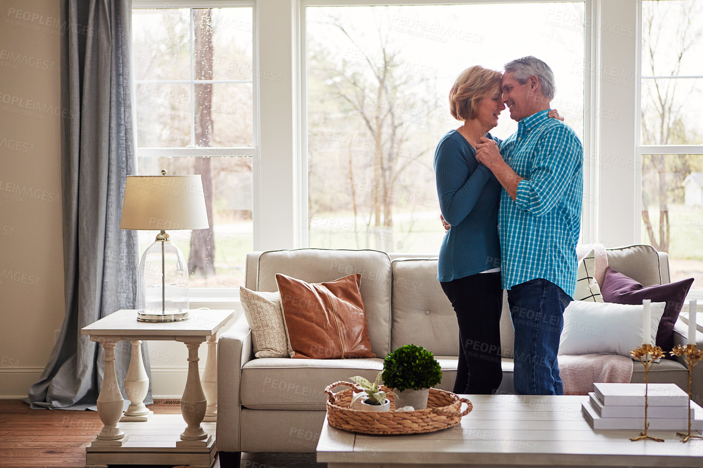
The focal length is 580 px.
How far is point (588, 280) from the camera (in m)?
2.803
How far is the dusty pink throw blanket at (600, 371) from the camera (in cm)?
243.9
